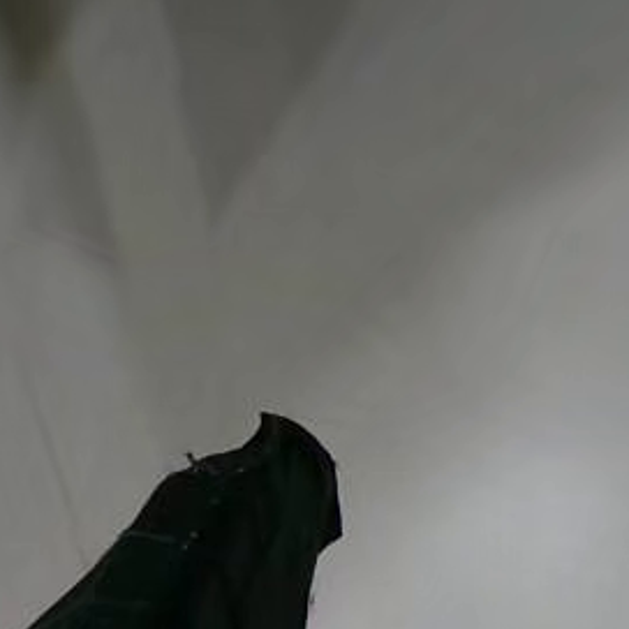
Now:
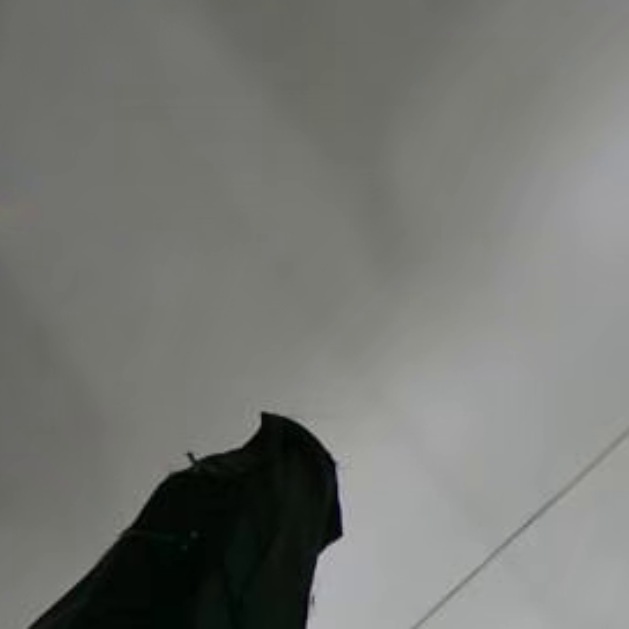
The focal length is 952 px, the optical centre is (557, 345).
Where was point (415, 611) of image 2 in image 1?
out of view
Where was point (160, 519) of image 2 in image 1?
on the gripper
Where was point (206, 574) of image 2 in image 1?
on the gripper
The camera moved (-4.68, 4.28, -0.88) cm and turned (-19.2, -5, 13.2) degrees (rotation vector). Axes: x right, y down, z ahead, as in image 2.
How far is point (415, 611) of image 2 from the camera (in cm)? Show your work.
In image 1: out of view, so can't triangulate
Estimated depth ≈ 76.5 cm
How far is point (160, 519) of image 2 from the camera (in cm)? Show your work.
In image 1: it moves with the camera, so can't triangulate
Estimated depth ≈ 8.0 cm
